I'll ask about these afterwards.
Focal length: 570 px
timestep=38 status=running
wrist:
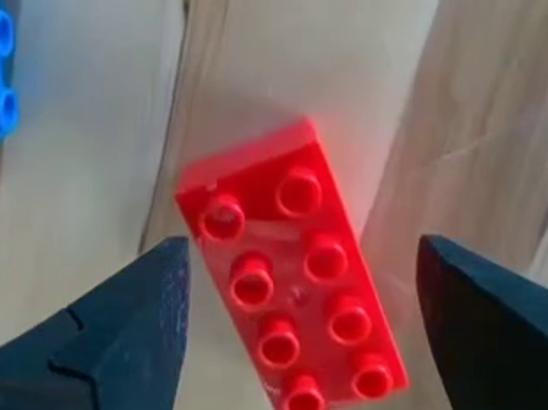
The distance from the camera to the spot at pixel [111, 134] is 13.8 centimeters.
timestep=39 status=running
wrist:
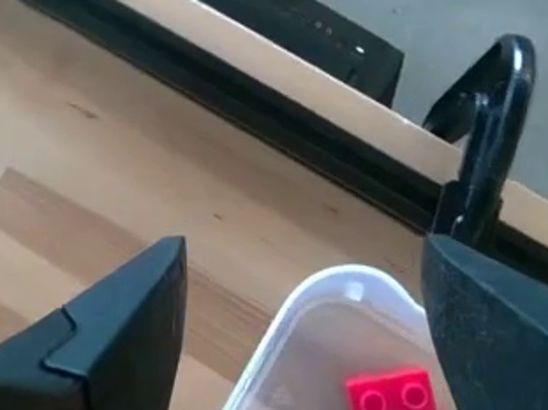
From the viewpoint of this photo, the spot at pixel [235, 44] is 27.4 centimeters away.
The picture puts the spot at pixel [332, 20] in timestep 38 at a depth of 12.9 centimeters.
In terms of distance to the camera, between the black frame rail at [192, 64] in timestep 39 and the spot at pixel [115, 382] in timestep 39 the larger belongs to the black frame rail at [192, 64] in timestep 39.
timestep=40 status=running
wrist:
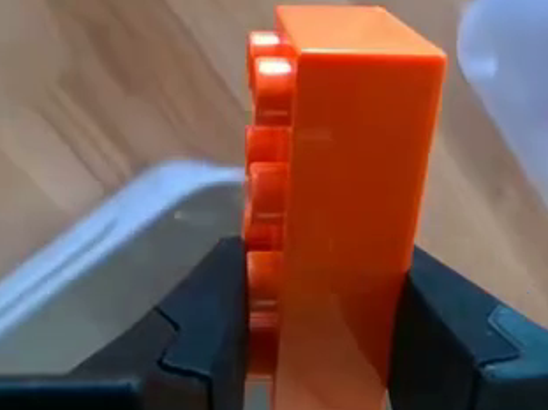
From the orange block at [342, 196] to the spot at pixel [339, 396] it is 3.6 centimeters.
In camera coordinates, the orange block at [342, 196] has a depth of 8.1 centimeters.
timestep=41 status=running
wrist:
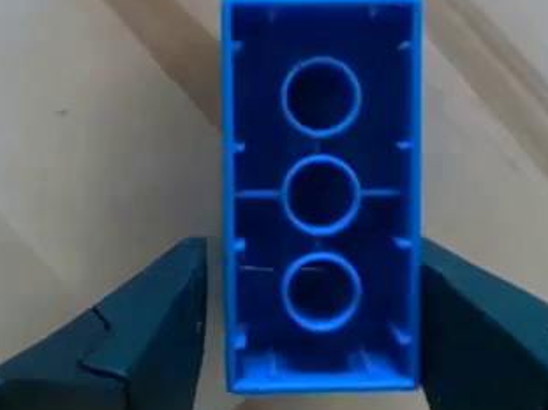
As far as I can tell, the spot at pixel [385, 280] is 10.0 centimeters from the camera.
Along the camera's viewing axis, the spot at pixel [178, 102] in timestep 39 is 26.8 centimeters out.
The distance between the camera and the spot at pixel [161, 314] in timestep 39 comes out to 8.6 centimeters.
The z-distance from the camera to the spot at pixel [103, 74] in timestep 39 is 27.1 centimeters.
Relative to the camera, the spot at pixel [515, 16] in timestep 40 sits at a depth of 20.3 centimeters.
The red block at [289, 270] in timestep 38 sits 12.4 centimeters from the camera.
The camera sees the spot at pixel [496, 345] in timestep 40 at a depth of 6.7 centimeters.
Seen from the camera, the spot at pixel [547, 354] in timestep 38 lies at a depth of 6.9 centimeters.
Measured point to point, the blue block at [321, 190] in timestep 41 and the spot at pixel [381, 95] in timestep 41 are 1.9 centimeters apart.
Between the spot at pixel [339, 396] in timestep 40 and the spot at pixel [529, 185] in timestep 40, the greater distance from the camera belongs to the spot at pixel [529, 185] in timestep 40.
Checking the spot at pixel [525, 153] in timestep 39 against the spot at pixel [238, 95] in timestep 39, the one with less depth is the spot at pixel [238, 95] in timestep 39.
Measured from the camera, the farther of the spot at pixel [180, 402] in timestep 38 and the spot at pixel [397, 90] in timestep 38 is the spot at pixel [180, 402] in timestep 38.
